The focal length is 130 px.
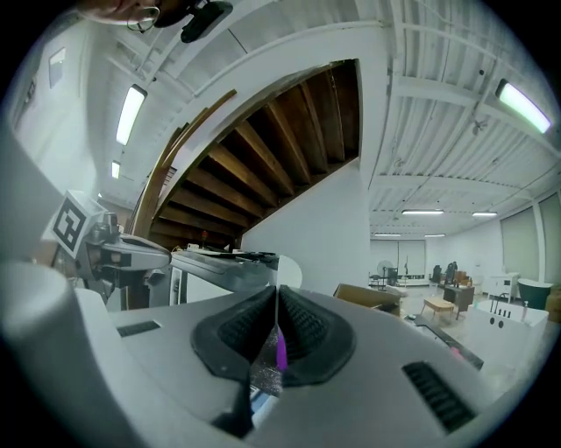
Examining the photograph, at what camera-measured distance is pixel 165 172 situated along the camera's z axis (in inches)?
42.45

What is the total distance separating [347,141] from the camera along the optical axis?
1.427m

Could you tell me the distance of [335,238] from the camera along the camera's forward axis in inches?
62.34

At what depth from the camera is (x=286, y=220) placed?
183.1cm

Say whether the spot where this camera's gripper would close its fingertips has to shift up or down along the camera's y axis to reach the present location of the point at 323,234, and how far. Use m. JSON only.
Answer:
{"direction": "down", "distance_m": 0.110}

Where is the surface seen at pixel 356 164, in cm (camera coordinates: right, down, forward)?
(106.7, -82.2, 162.2)

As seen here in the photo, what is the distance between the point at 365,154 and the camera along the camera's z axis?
133.7cm

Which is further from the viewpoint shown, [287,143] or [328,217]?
[328,217]

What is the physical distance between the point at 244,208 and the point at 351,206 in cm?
136.0

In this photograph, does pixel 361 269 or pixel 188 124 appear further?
pixel 361 269

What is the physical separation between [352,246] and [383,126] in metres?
1.372

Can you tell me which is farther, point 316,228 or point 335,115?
point 316,228

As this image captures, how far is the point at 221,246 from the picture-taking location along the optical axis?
6.793 ft

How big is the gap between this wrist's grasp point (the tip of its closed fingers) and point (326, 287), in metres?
1.715

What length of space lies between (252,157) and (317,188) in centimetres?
100.9

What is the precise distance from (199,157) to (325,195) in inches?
58.70

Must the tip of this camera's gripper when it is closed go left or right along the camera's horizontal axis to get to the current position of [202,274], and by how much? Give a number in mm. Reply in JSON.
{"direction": "left", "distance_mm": 332}

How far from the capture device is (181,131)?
1109 mm

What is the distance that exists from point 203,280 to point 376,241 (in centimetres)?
490.0

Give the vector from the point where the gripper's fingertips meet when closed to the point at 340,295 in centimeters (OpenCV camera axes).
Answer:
(50.6, 55.6, 85.4)

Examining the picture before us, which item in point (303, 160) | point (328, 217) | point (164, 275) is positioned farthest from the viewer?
point (328, 217)

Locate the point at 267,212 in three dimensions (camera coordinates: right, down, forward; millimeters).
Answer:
(-186, -148, 1916)

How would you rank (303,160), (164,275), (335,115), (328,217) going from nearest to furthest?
(164,275), (335,115), (303,160), (328,217)

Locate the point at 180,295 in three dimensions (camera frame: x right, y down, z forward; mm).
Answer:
(-457, 334, 470)

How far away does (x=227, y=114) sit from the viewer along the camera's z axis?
0.809m

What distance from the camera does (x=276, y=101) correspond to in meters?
0.799

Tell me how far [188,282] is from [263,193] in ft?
4.033
